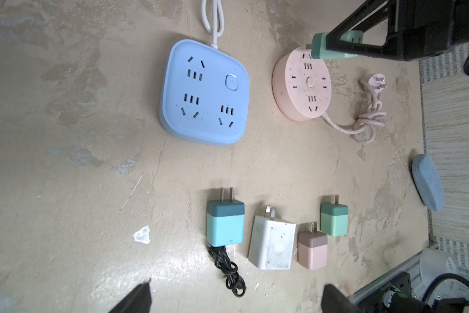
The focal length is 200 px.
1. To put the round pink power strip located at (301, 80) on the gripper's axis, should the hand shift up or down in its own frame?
up
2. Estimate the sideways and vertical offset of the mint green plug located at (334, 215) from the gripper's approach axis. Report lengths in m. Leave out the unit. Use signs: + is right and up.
(0.158, -0.136)
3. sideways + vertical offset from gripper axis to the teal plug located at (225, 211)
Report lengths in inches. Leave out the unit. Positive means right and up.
(-0.6, -2.6)
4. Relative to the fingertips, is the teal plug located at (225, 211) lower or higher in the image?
Higher
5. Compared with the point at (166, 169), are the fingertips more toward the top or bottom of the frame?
Bottom
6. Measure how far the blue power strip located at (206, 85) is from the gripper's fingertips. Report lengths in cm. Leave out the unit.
16.4
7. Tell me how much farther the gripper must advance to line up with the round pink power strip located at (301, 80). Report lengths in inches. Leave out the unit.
9.5
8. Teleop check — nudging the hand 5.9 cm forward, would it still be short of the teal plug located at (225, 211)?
Yes
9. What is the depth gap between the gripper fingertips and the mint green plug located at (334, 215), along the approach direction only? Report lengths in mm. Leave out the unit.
184
